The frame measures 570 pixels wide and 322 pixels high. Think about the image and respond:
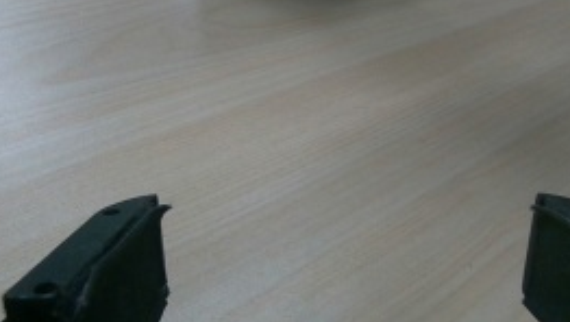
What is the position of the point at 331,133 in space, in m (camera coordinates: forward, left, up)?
(0.196, -0.020, 0.011)

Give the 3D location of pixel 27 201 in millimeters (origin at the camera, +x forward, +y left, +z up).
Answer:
(155, 83, -13)

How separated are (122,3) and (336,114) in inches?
5.24

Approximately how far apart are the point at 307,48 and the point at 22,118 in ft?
0.432

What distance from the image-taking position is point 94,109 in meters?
0.191

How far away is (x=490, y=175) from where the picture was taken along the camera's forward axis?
0.188m

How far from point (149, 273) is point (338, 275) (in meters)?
0.074

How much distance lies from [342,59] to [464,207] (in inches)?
3.99

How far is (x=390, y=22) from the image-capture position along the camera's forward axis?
10.73 inches

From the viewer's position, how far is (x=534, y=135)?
21.1cm

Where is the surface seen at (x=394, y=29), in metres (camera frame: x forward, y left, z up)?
(0.268, -0.062, 0.074)

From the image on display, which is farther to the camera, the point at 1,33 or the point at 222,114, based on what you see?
the point at 1,33

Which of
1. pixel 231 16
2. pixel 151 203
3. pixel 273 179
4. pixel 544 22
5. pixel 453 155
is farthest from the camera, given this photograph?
pixel 544 22

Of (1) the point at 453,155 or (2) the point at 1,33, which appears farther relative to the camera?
(2) the point at 1,33

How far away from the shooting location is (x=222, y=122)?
0.633 ft

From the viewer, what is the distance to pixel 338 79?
22.4cm

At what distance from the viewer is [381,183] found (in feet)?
0.583

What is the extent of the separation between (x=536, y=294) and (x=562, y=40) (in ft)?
0.828

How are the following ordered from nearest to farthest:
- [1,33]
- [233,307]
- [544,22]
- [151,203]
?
[151,203] → [233,307] → [1,33] → [544,22]

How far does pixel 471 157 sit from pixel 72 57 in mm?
179

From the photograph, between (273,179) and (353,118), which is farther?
(353,118)

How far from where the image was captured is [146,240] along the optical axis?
85 millimetres

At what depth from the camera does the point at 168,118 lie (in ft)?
0.629
